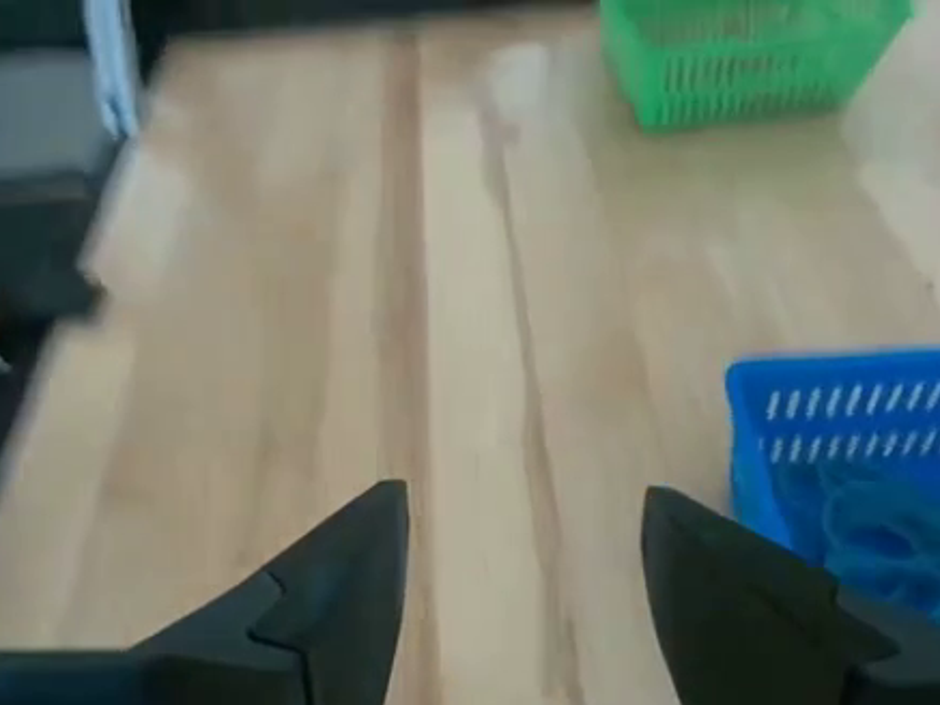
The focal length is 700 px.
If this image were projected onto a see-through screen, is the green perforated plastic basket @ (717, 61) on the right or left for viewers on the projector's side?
right
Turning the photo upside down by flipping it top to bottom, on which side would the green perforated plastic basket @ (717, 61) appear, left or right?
right
